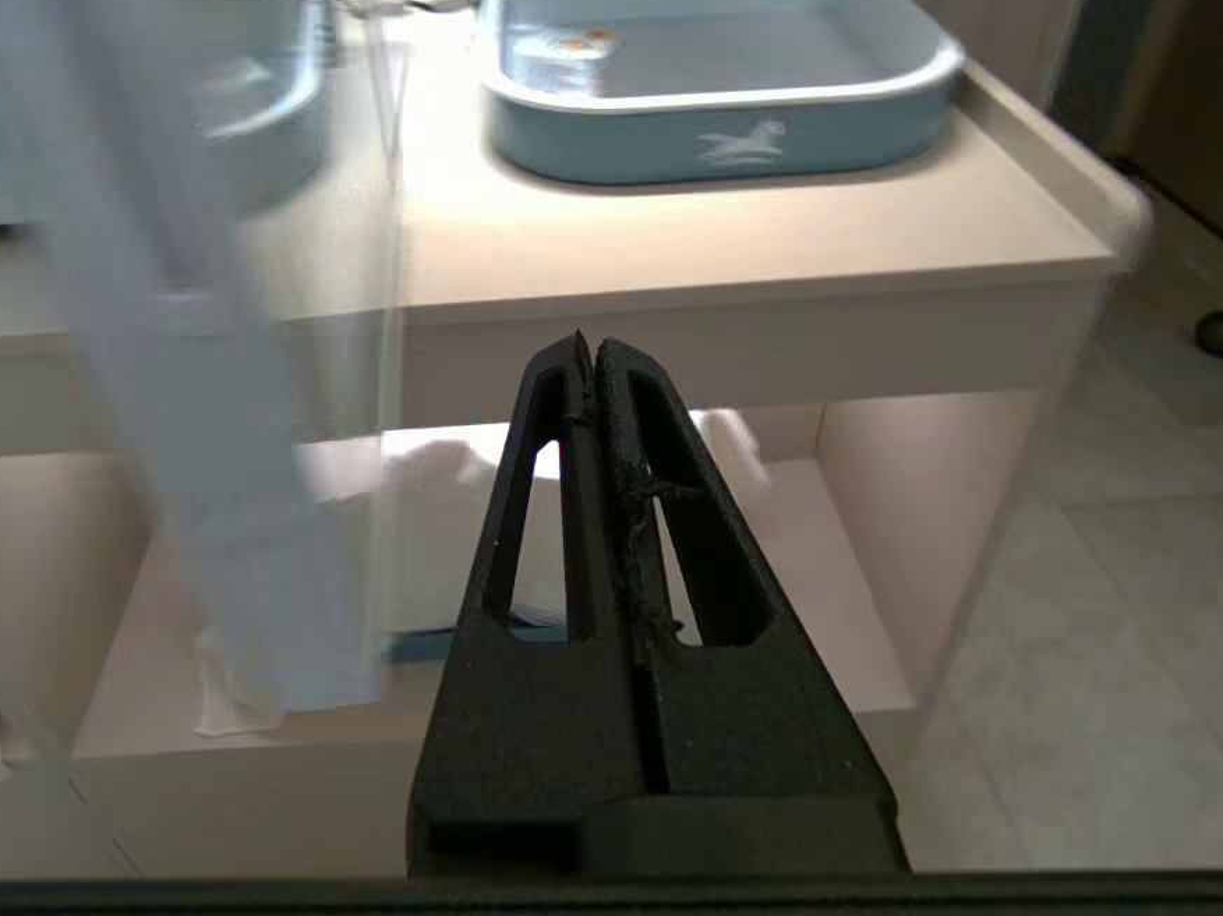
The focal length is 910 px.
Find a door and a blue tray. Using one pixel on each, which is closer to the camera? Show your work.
Door: at (180, 260), depth ≈ 19.5 cm
Blue tray: at (723, 120), depth ≈ 59.8 cm
Comparison: 19.5 < 59.8
Answer: door
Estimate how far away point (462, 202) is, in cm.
62.1
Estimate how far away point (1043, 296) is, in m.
0.54
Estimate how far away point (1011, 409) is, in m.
0.64
